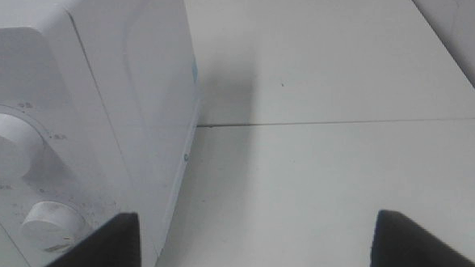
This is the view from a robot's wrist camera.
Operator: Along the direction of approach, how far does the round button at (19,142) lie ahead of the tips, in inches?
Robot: The round button at (19,142) is 4.5 in ahead.
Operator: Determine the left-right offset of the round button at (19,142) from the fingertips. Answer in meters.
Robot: 0.130 m left, roughly.
